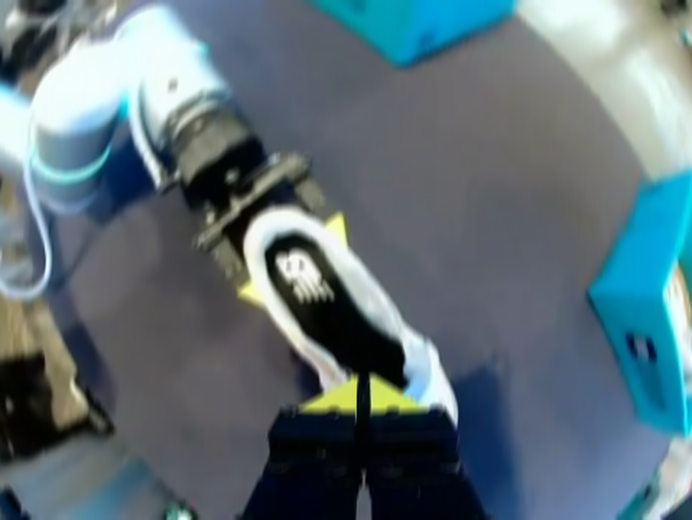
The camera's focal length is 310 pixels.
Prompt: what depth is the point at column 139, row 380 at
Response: approx. 31 centimetres

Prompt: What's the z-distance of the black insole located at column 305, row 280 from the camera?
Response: approx. 28 centimetres

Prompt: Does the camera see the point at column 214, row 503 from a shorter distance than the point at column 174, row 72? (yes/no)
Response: no

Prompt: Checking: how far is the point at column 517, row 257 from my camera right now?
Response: approx. 33 centimetres

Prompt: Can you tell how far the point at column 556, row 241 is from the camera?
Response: approx. 34 centimetres

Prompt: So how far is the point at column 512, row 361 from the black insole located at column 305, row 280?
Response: approx. 27 centimetres

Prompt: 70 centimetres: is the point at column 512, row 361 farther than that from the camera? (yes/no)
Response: no

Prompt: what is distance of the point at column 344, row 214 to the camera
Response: approx. 33 centimetres

